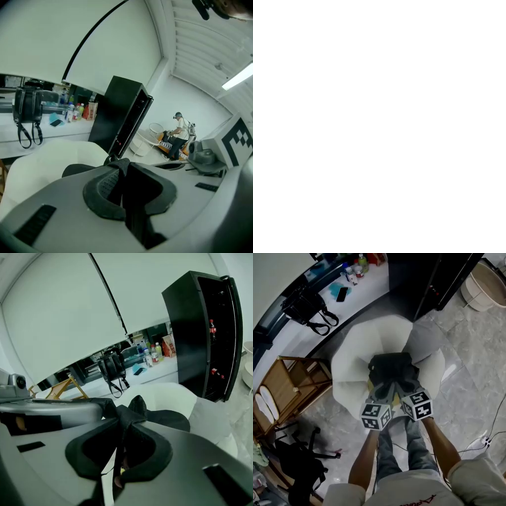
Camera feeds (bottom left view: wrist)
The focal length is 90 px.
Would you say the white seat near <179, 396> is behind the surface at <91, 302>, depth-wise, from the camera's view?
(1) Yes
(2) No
2
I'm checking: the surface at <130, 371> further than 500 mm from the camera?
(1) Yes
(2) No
1
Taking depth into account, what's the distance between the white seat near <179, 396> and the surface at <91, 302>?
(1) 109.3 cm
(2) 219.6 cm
1
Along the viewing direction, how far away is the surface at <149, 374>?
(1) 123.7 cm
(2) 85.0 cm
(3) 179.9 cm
2
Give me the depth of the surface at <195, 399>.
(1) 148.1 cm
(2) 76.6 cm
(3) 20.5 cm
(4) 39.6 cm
4
